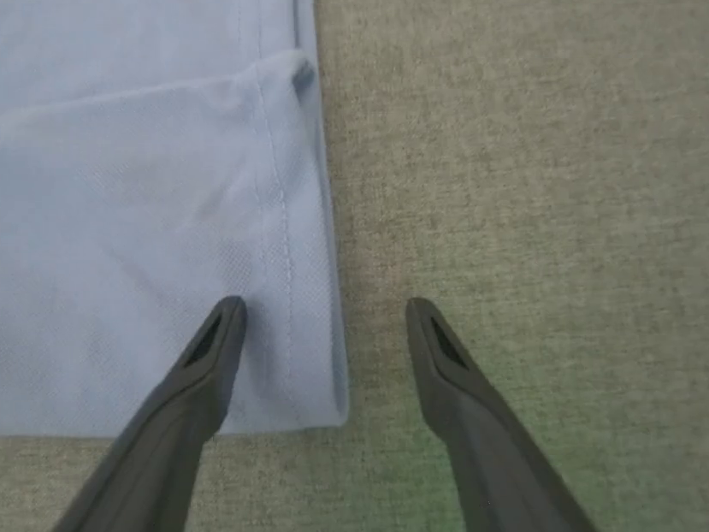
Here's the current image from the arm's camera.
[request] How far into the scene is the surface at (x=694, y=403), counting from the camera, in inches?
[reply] 4.1in
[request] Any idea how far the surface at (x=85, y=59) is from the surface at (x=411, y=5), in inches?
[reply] 4.2in
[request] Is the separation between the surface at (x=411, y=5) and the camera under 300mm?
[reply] Yep
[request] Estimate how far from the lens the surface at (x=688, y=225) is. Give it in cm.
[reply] 11.2cm
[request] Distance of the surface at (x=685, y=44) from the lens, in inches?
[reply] 4.9in
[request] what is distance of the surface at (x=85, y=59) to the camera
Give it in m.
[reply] 0.130m
